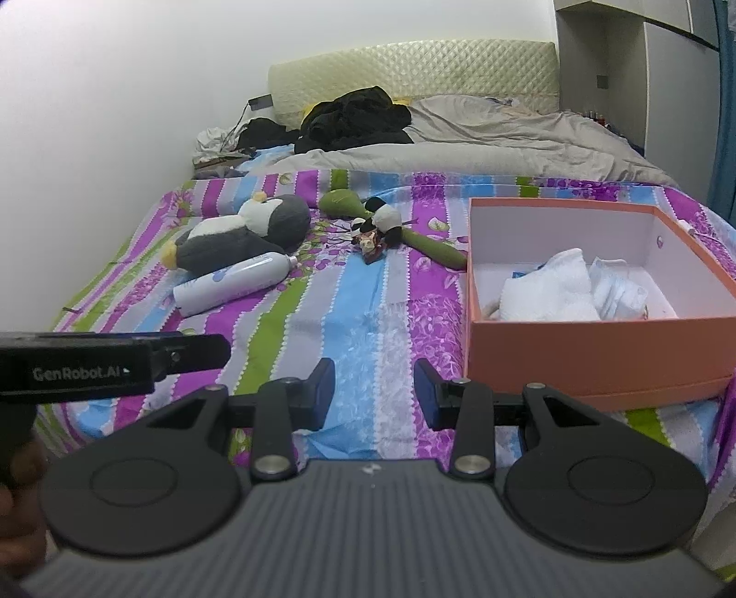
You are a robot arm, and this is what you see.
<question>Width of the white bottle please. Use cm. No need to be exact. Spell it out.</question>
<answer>six centimetres</answer>
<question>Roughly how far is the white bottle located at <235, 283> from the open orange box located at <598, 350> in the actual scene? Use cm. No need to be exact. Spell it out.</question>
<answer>fifty-four centimetres</answer>
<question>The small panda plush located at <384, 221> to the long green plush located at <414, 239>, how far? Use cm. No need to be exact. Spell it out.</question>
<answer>six centimetres</answer>
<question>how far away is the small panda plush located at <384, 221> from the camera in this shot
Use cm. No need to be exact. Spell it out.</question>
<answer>sixty-three centimetres</answer>
